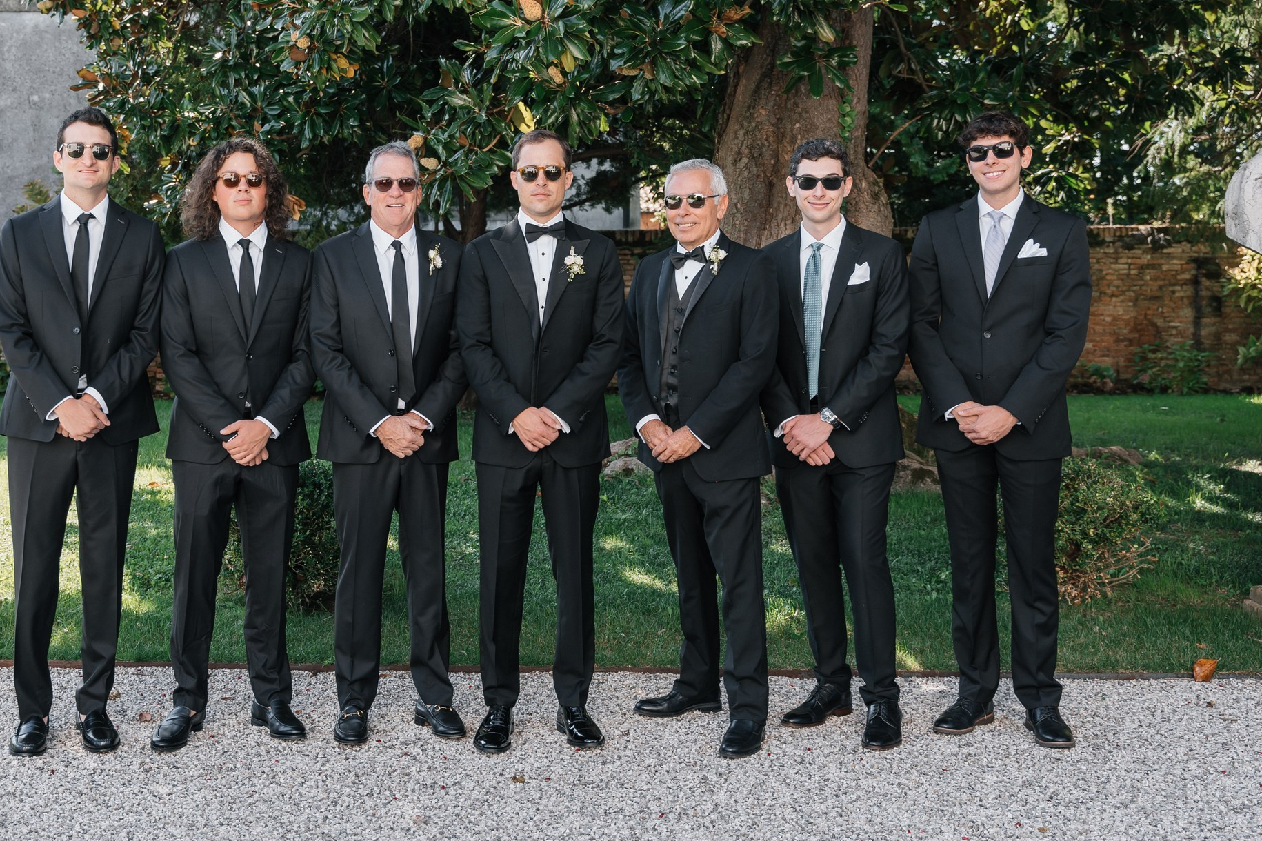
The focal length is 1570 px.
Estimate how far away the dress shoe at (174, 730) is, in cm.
466.6
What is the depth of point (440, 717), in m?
4.744
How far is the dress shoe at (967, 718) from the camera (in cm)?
480.4
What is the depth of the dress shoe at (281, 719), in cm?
476.2
